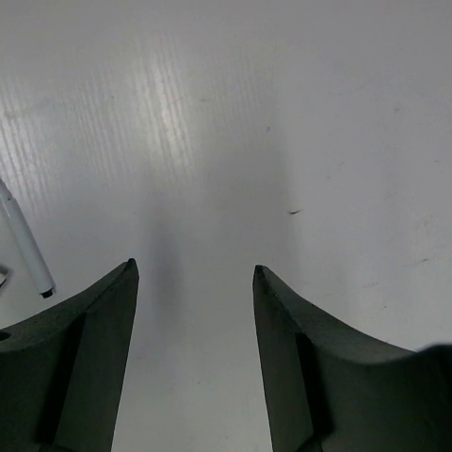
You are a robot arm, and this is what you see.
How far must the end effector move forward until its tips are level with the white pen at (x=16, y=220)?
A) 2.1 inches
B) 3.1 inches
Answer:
B
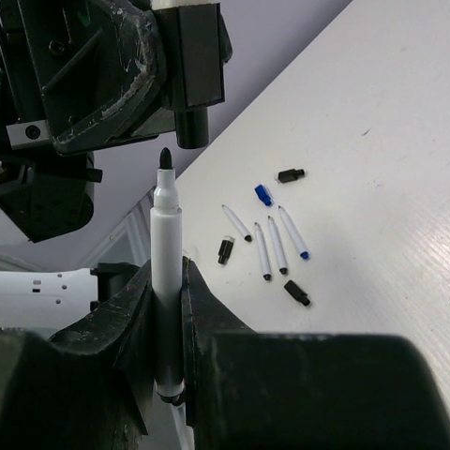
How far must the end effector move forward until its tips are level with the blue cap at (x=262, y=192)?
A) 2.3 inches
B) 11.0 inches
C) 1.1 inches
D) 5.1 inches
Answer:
B
